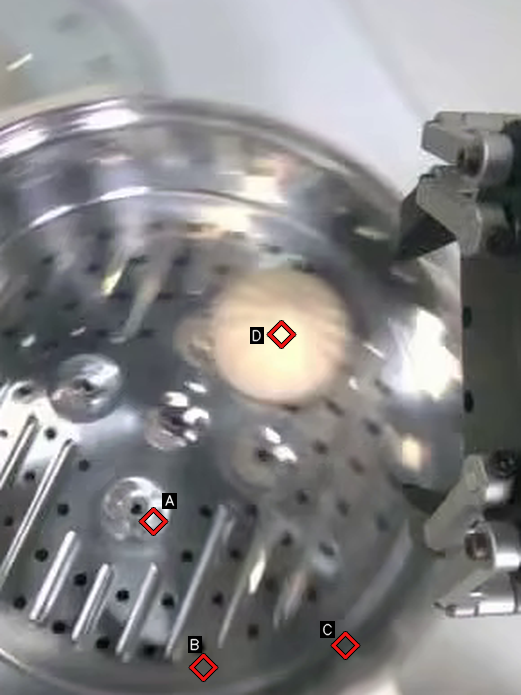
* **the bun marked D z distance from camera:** 0.289 m
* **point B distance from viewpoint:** 0.288 m
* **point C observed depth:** 0.284 m
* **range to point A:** 0.307 m
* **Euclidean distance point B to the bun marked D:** 0.171 m
